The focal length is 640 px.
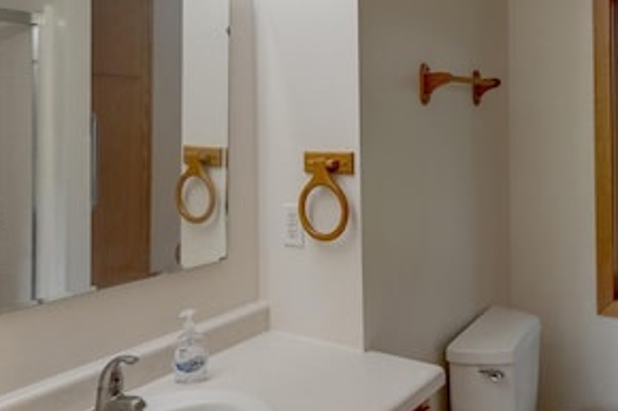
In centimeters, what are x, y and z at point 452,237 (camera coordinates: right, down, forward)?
(49, 10, 217)

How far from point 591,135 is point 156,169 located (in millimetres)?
1674

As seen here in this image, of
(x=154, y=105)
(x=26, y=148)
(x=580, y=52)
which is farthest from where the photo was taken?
(x=580, y=52)

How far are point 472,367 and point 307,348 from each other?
0.62 metres

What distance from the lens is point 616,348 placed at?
8.01 ft

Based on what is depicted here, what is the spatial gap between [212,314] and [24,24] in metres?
0.88

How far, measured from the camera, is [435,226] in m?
2.06

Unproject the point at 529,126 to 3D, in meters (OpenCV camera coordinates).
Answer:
(0.90, -0.33, 2.54)

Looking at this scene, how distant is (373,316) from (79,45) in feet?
3.36

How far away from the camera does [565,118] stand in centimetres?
245

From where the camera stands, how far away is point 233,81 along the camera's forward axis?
1.79 meters

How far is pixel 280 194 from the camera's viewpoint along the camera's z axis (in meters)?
1.86

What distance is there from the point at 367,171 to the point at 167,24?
0.65 m

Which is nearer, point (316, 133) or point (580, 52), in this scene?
point (316, 133)

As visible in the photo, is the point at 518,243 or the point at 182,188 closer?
the point at 182,188

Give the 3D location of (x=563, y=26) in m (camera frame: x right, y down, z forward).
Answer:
(1.00, -0.71, 2.41)

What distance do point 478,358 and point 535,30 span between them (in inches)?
51.7

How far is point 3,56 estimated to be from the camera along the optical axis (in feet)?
4.20

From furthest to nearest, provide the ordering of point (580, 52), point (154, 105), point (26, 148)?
point (580, 52) > point (154, 105) > point (26, 148)

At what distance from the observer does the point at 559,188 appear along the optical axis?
2491 millimetres

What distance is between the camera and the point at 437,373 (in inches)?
63.7

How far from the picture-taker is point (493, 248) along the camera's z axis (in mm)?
2486

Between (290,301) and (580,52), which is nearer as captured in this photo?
(290,301)
